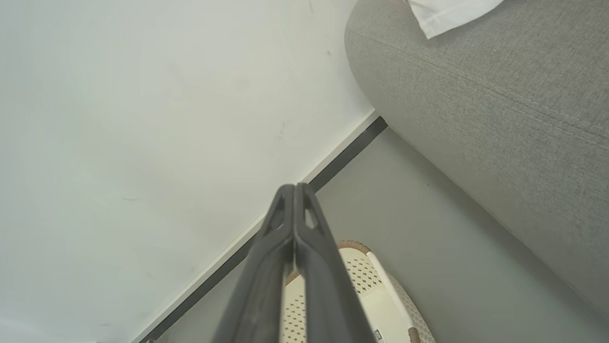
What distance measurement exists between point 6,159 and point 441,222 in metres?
0.87

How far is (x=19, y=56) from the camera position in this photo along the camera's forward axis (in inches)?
19.48

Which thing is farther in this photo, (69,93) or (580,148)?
(69,93)

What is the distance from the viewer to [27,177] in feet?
1.96

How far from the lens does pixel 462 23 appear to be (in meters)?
0.25

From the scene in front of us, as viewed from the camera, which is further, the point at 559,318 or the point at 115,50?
the point at 115,50

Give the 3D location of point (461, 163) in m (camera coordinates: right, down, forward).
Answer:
(0.168, -0.008, 0.305)

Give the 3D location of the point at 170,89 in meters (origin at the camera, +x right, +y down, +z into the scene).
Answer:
(-0.269, -0.164, 0.584)

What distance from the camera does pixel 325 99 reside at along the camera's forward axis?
26.60 inches

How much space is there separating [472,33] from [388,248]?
1.379 feet

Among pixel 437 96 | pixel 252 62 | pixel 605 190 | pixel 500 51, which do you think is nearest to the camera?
pixel 605 190

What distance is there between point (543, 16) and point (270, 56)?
1.588 feet

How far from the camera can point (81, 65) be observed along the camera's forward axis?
0.53 metres

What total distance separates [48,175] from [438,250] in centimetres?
80.6

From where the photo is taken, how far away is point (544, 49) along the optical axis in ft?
0.63

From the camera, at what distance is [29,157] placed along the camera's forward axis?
1.895ft

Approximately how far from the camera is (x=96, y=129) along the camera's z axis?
1.920 ft

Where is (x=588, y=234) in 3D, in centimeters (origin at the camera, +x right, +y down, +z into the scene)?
(19.2, 4.2, 18.3)

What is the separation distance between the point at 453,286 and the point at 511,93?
13.88 inches

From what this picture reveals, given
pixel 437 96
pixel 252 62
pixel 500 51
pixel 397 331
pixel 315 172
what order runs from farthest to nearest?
pixel 315 172, pixel 252 62, pixel 397 331, pixel 437 96, pixel 500 51

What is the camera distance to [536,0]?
205 mm

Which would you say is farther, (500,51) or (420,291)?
(420,291)

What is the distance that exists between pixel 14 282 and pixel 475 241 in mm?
1087
